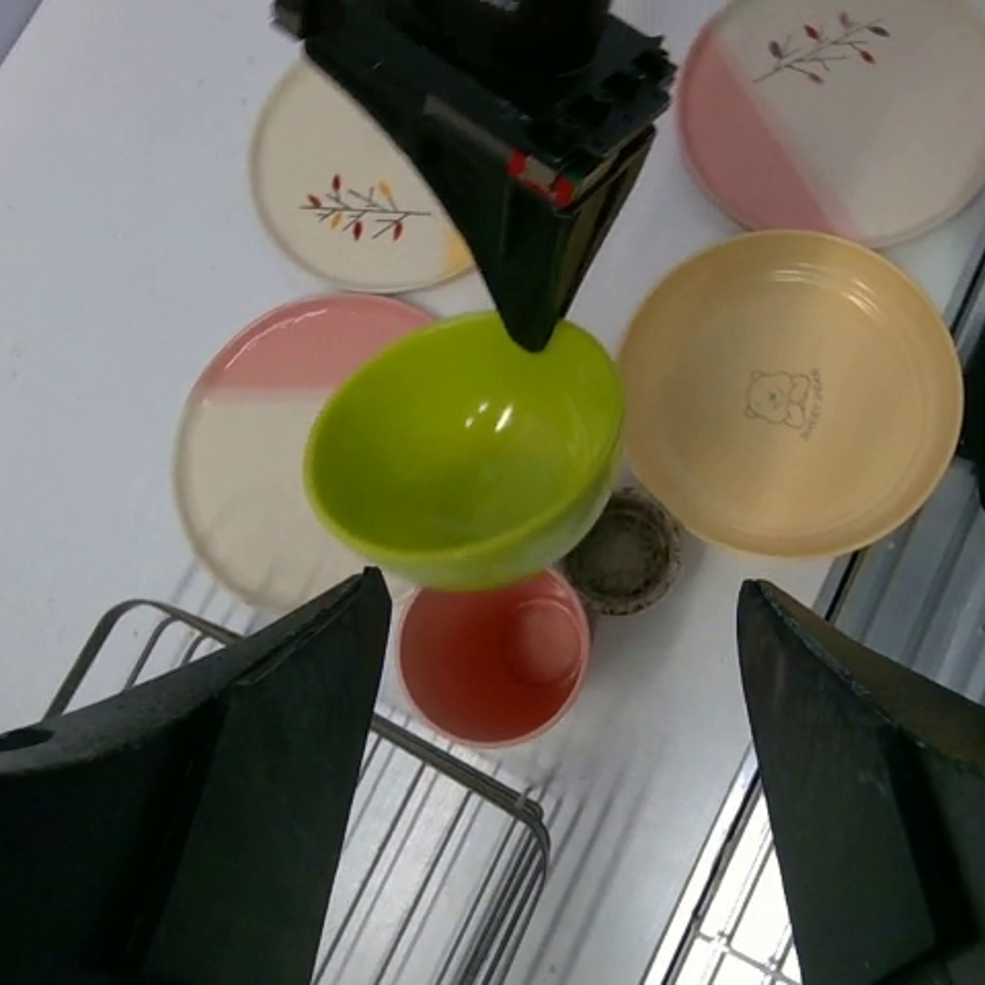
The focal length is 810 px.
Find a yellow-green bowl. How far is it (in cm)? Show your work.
Location: (460, 462)
Endpoints: (313, 431), (616, 470)
Apparent size = sqrt((616 - 313)^2 + (470 - 431)^2) = 305 px
True size ≈ 10.9 cm
Distance = focal length * true size / apparent size = 810 * 10.9 / 305 = 28.9 cm
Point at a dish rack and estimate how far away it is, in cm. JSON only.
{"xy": [442, 871], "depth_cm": 45.9}
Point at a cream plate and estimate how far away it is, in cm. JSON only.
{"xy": [345, 206], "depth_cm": 53.8}
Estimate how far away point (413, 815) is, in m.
0.466
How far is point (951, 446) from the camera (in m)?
0.445
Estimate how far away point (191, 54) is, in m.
0.580
